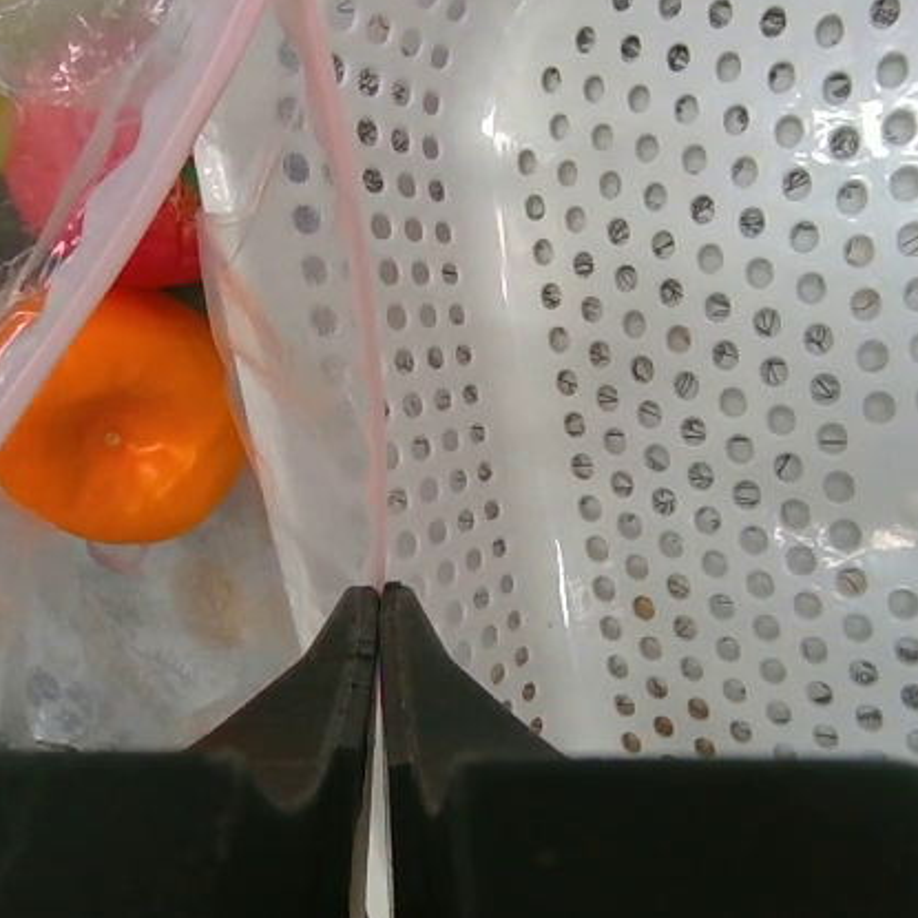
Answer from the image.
[request] After giving the photo a quarter turn to the left, is the gripper above or below the orange at column 124, row 452?
[reply] Above.
[request] If this photo were rotated 180 degrees, would the orange at column 124, row 452 end up left of centre?
[reply] No.
